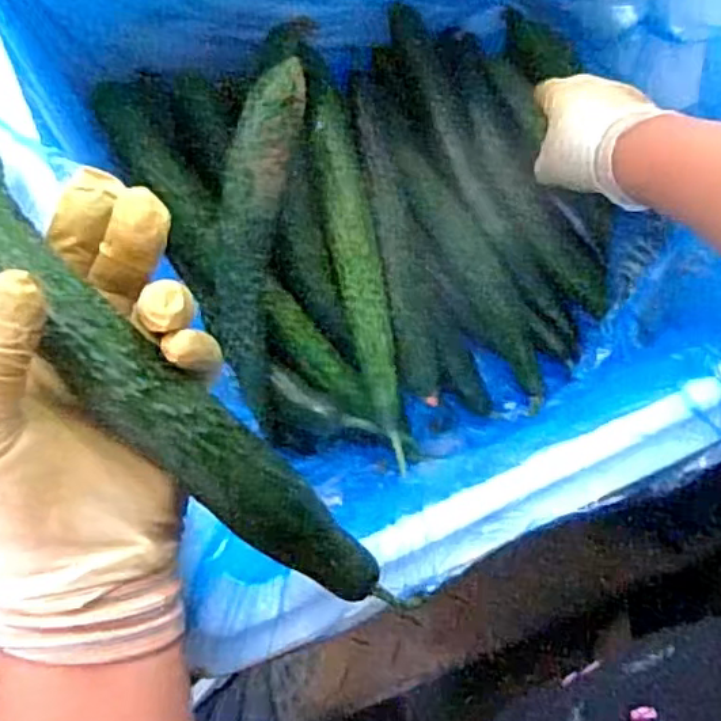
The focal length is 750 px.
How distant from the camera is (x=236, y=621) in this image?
321 mm

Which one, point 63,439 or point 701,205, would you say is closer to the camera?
point 63,439

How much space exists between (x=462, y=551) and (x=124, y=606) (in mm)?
141

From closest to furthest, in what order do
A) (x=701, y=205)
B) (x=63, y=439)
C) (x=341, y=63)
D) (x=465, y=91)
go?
1. (x=63, y=439)
2. (x=701, y=205)
3. (x=341, y=63)
4. (x=465, y=91)

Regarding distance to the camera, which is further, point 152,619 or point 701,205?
point 701,205

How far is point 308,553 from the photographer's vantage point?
29.0 centimetres

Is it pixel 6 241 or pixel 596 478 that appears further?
pixel 596 478

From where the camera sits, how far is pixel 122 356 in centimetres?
26.1

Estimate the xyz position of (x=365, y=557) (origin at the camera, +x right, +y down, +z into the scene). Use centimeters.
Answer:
(0.2, 7.8, 30.3)

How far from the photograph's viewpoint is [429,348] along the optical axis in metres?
0.520

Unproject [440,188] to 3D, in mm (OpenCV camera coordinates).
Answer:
(61, -130, 560)

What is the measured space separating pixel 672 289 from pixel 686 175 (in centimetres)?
10.9

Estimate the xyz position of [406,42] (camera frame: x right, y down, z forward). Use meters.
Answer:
(0.037, -0.252, 0.583)

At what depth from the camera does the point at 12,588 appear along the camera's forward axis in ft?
0.846

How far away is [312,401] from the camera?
51.1cm

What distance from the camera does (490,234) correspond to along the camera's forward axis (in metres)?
0.561

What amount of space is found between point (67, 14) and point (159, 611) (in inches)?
13.69

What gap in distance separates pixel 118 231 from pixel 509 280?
33.7 cm

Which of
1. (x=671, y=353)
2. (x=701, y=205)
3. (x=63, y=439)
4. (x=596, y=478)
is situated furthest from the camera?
(x=671, y=353)

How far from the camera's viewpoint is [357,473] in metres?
0.521

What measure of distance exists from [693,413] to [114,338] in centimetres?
24.7

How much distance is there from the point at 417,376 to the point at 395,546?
0.204m

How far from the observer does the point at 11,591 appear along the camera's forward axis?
0.846 ft
